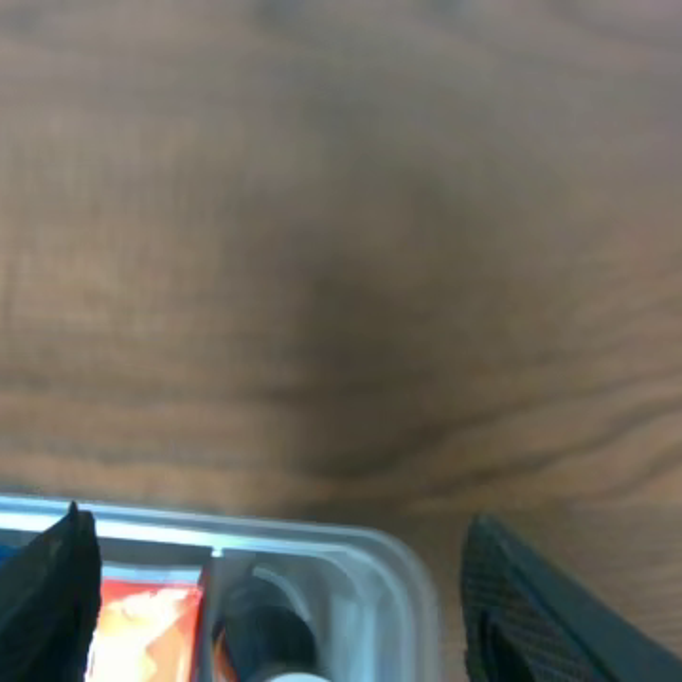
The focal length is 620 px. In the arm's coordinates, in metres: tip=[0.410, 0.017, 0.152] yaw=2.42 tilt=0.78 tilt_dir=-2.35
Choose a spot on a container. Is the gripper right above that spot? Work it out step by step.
Container: pixel (351, 576)
Spot straight below the gripper: (260, 563)
Offset right in the image ≈ 0.025 m
Offset up in the image ≈ -0.002 m
Image right, in the arm's axes = (cos(yaw), sin(yaw)) = (cos(2.42), sin(2.42)) = (-0.751, 0.661)
Image up, in the arm's axes = (-sin(yaw), cos(yaw)) = (-0.661, -0.751)
Move = offset right · image right + offset up · image up = 0.025 · (-0.751, 0.661) + (-0.002) · (-0.661, -0.751) = (-0.017, 0.018) m
New position = tip + move = (0.410, 0.017) + (-0.017, 0.018) = (0.393, 0.035) m
Distance to move = √((-0.017)² + 0.018²) = 0.025 m
Lined up (within 0.02 m)? 0.025 ≥ 0.02, so no
